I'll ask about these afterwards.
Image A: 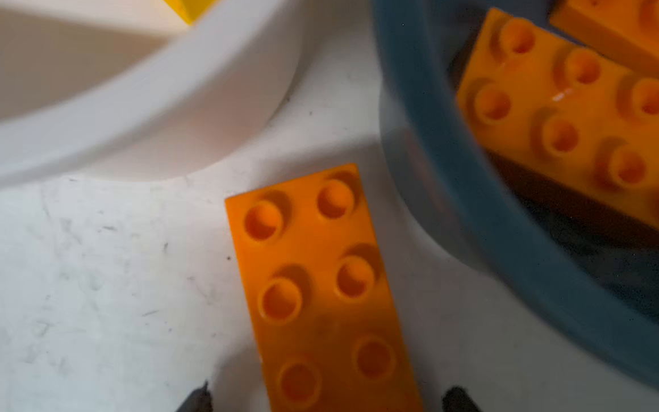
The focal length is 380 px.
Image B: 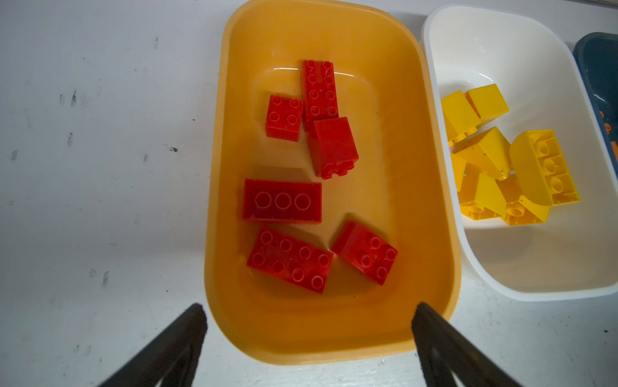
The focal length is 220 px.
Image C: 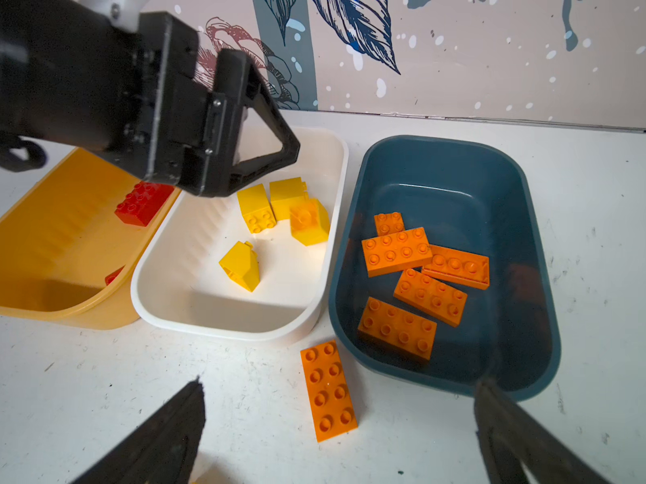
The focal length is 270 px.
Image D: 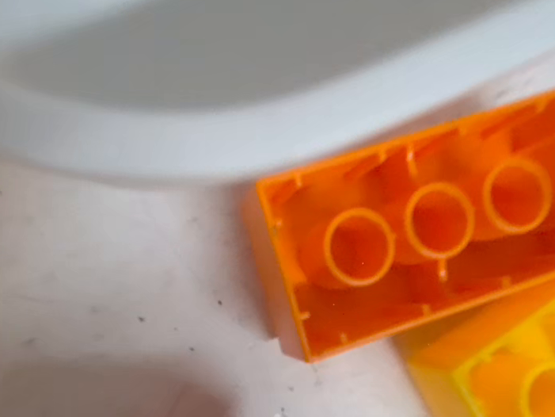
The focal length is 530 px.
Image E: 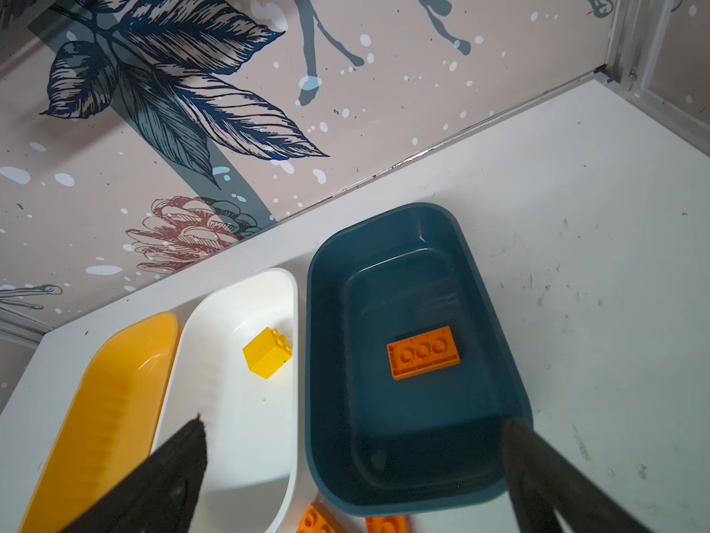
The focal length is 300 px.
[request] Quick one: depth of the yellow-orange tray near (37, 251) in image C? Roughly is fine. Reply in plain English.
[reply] The yellow-orange tray near (37, 251) in image C is at a depth of 309 millimetres.
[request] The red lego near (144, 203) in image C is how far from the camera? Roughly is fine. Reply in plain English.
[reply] By my estimate, the red lego near (144, 203) in image C is 343 millimetres from the camera.
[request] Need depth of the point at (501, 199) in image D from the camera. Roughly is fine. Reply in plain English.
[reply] The point at (501, 199) in image D sits 111 millimetres from the camera.
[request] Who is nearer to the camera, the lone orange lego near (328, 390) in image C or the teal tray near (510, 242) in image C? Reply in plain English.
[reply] In the comparison between the lone orange lego near (328, 390) in image C and the teal tray near (510, 242) in image C, the closer to the camera is the lone orange lego.
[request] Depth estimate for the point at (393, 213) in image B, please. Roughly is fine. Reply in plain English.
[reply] Along the camera's viewing axis, the point at (393, 213) in image B is 206 millimetres out.
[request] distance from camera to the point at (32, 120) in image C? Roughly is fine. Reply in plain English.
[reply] The distance from the camera to the point at (32, 120) in image C is 110 millimetres.
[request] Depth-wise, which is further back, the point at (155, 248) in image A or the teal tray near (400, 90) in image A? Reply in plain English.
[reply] Between the point at (155, 248) in image A and the teal tray near (400, 90) in image A, the one lying at greater depth is the point at (155, 248) in image A.
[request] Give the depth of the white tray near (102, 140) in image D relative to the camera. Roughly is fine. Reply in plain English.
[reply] The distance from the camera to the white tray near (102, 140) in image D comes out to 48 millimetres.
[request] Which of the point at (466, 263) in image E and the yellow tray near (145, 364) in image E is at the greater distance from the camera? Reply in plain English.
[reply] As for the point at (466, 263) in image E and the yellow tray near (145, 364) in image E, the farther away is the yellow tray near (145, 364) in image E.
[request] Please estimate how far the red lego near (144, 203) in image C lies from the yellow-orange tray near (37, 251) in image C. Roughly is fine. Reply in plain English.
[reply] The red lego near (144, 203) in image C and the yellow-orange tray near (37, 251) in image C sit about 109 millimetres from each other.
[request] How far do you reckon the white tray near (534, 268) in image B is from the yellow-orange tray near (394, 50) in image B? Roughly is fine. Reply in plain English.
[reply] Measured in 3D, the distance from the white tray near (534, 268) in image B to the yellow-orange tray near (394, 50) in image B is 229 millimetres.
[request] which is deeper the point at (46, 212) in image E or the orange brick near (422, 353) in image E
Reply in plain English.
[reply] Of the point at (46, 212) in image E and the orange brick near (422, 353) in image E, the one sitting further away is the point at (46, 212) in image E.
